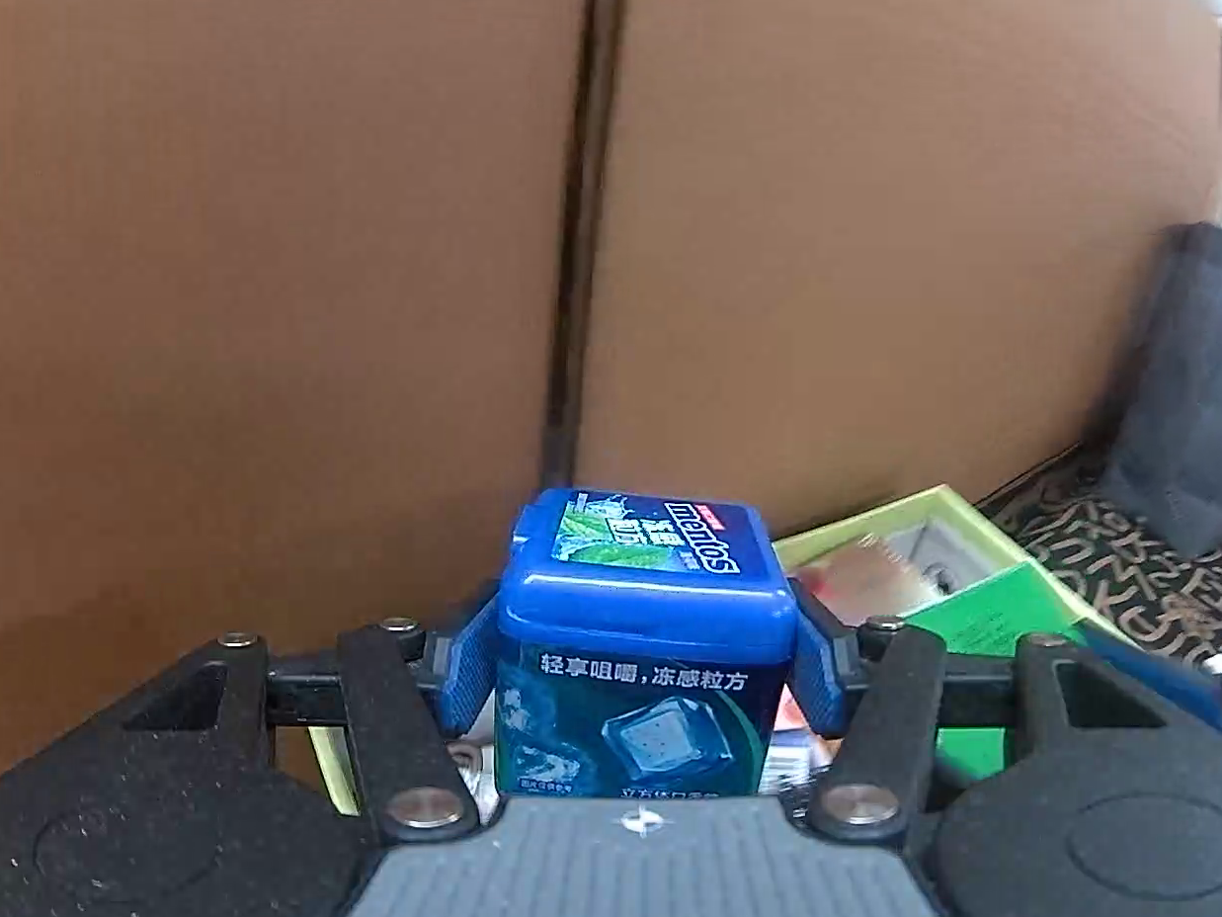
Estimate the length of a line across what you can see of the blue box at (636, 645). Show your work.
Physical size ≈ 5.0 cm
Opposite edges: (499, 638), (793, 653)
Apparent size = √((793 − 499)² + (653 − 638)²) = 294 px
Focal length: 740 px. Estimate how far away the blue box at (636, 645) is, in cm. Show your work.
Depth = focal length × physical size ÷ apparent size = 740 × 5.0 ÷ 294 = 12.6 cm
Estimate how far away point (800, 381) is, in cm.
29.6
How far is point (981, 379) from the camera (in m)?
0.400
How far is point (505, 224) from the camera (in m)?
0.188
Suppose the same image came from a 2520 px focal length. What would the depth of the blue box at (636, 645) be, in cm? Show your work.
Depth = focal length × physical size ÷ apparent size = 2520 × 5.0 ÷ 294 = 42.9 cm
